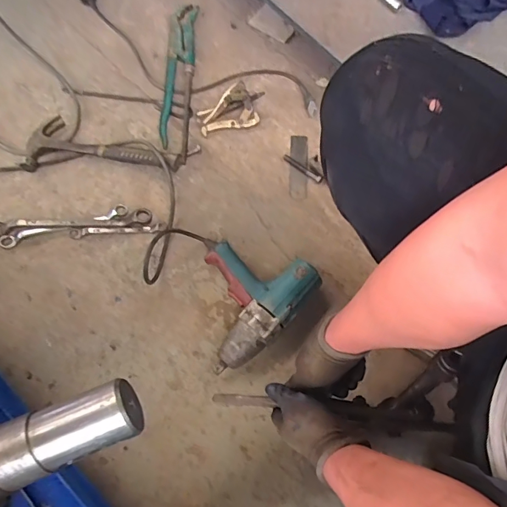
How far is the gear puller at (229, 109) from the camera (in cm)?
90.3
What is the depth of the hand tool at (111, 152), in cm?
89.0
